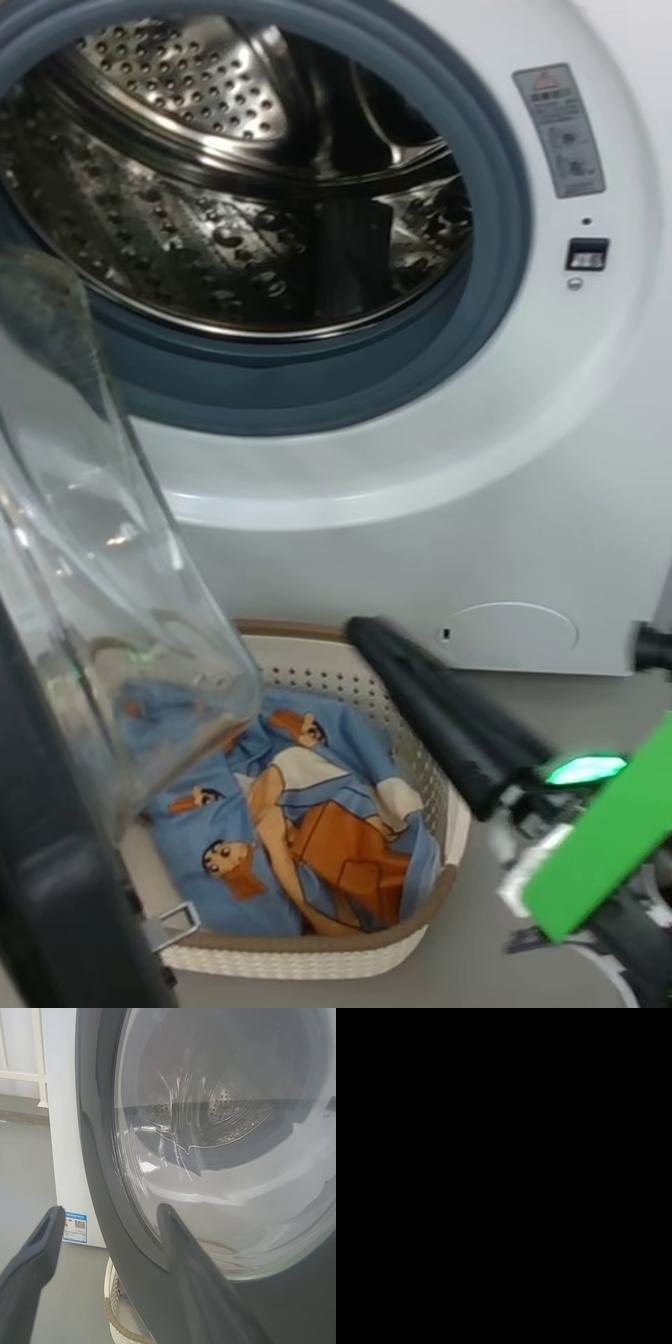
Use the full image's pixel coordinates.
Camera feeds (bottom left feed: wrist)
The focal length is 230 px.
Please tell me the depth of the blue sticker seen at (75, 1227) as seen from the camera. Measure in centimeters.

56.0

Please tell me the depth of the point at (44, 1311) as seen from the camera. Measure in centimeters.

45.8

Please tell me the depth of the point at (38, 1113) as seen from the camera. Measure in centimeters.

100.6

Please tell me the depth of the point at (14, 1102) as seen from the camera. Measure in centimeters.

104.6

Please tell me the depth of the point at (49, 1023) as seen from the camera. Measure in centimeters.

31.6

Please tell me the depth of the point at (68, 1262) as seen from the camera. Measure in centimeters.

56.4

